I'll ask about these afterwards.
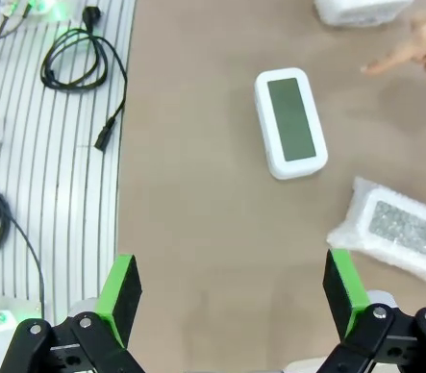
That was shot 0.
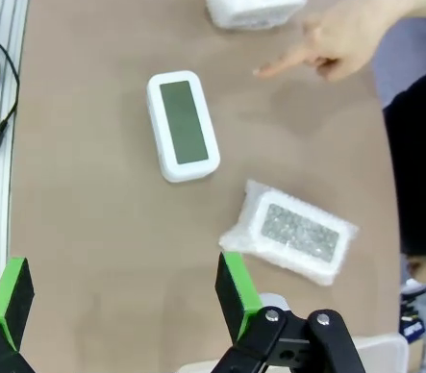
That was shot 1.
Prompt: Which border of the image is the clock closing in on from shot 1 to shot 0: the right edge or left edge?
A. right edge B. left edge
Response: A

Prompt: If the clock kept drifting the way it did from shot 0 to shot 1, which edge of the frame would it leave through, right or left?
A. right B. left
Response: B

